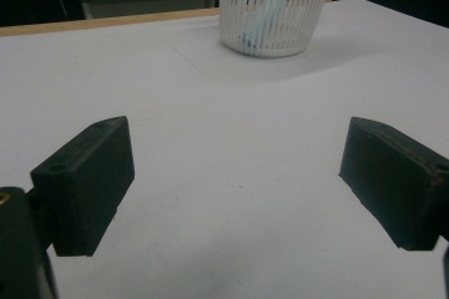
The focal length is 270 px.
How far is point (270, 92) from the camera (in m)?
0.28
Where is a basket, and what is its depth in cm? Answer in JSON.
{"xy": [272, 26], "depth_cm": 30.9}
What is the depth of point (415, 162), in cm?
7.3
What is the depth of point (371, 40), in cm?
43.2
